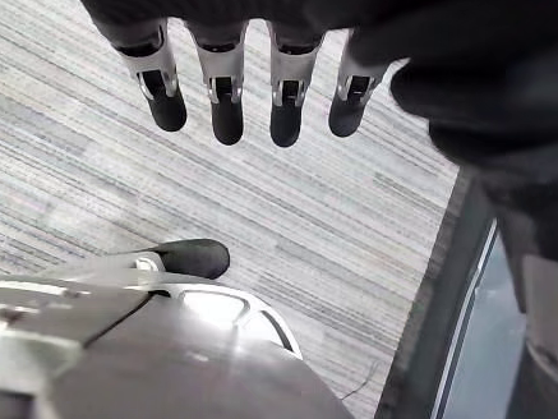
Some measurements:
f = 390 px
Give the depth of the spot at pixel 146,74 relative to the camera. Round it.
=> ~14 cm
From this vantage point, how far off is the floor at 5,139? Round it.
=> ~55 cm
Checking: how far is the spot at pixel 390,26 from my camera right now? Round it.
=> ~7 cm
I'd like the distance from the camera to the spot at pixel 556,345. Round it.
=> ~8 cm
